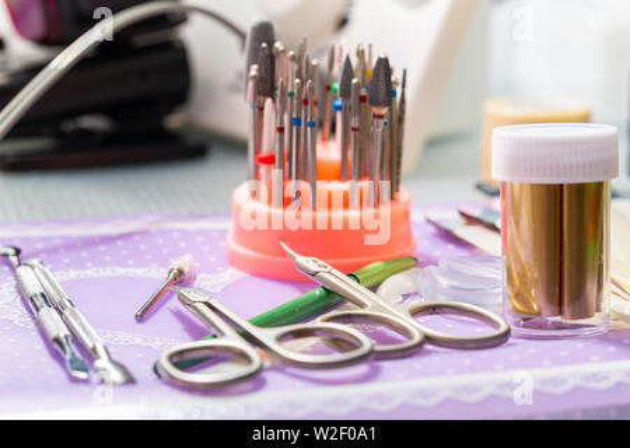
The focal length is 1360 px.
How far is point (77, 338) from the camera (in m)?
0.42
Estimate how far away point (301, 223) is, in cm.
48.2
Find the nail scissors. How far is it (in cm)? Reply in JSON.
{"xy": [398, 312], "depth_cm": 41.8}
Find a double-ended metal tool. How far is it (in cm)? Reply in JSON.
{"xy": [81, 329], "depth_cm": 41.7}
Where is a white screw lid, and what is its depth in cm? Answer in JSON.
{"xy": [555, 153], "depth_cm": 40.4}
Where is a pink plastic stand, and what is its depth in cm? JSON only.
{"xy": [318, 227], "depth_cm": 48.1}
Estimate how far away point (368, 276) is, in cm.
46.8
